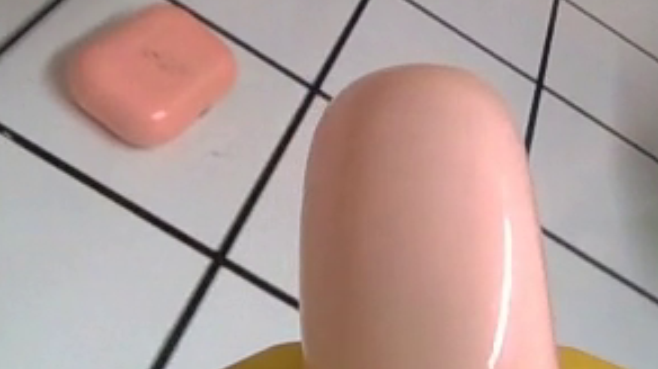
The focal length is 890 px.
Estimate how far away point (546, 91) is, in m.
0.462
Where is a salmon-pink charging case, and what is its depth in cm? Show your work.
Location: (145, 77)
Edges: (111, 28), (193, 123)
Span in the image = √((193 - 111)² + (123 - 28)²) = 125 px
Real span ≈ 4.4 cm
Depth = focal length · real span / span in the image = 890 · 4.4 / 125 = 31.3 cm
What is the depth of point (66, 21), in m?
0.327
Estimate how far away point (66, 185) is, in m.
0.281
